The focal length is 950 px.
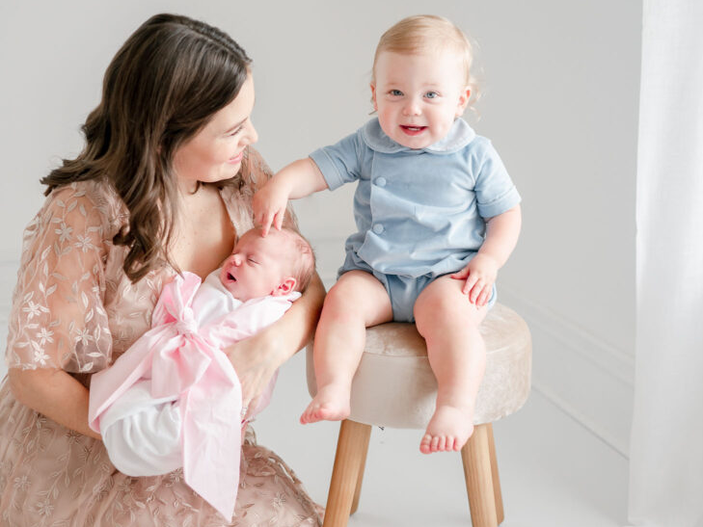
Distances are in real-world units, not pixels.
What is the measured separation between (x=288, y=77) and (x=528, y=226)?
3.45ft

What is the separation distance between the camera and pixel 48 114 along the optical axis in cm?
319

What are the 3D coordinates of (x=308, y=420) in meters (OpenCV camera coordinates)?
(-0.07, 0.26, 1.57)

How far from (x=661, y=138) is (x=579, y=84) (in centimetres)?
69

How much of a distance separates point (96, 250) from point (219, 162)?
0.83 feet

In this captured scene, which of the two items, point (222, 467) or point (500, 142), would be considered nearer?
point (222, 467)

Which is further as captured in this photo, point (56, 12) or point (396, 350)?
point (56, 12)

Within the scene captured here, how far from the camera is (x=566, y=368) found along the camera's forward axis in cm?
271

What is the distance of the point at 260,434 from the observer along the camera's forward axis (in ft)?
8.26

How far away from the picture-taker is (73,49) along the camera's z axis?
315 cm

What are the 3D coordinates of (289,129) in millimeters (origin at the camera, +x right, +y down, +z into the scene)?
(-225, -488, 3468)

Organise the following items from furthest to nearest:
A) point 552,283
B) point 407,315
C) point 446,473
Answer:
point 552,283, point 446,473, point 407,315

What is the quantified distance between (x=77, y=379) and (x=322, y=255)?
6.73 ft

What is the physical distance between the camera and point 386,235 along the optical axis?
1827mm

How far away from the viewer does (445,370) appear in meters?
1.61

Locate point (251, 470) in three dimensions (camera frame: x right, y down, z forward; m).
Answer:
(-0.19, 0.39, 1.80)

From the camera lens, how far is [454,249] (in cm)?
181

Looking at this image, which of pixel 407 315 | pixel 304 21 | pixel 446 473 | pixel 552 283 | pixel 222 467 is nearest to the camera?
pixel 222 467

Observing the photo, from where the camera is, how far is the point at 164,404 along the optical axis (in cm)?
152

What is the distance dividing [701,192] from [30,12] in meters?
2.21

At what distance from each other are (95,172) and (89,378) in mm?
365

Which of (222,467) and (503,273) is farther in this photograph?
(503,273)

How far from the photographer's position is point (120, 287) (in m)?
1.62
